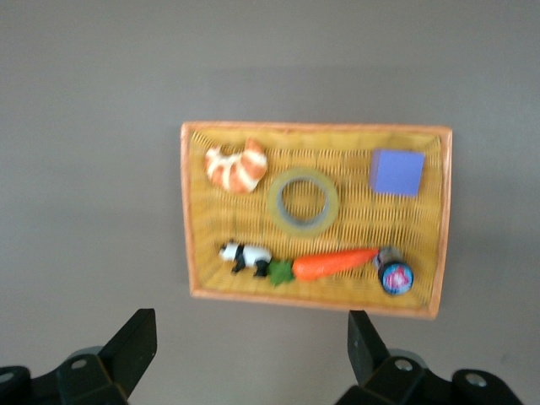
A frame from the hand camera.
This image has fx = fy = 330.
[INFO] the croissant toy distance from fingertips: 37 cm
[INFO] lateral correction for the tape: Right
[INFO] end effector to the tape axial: 37 cm
